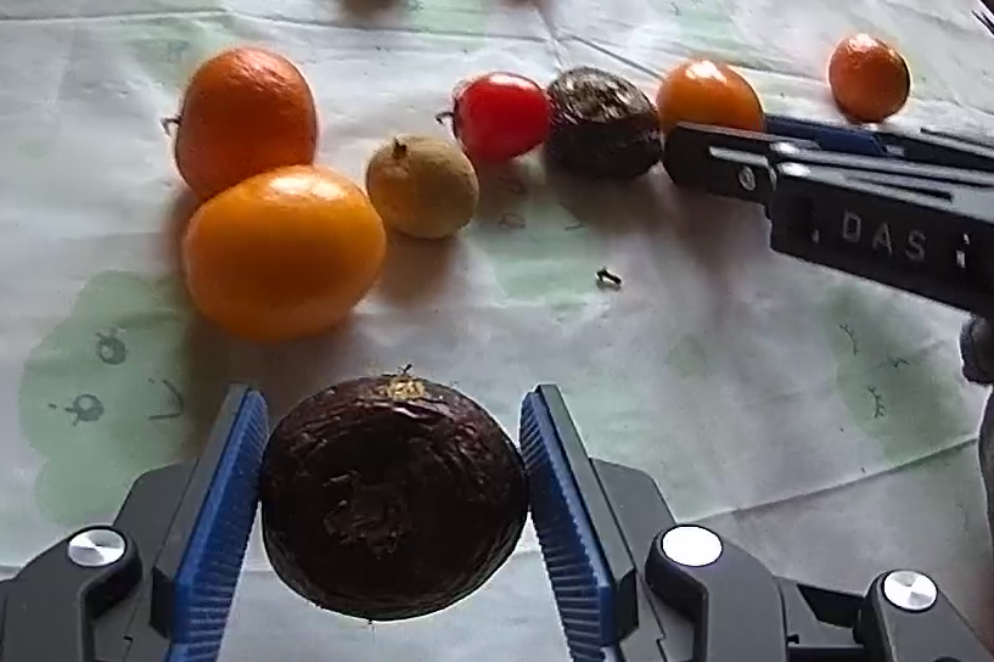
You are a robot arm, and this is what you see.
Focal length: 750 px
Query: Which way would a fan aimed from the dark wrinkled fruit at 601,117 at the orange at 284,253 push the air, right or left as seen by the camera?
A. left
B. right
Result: A
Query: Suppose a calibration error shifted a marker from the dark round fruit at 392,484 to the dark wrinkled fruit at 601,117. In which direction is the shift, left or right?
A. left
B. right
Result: B
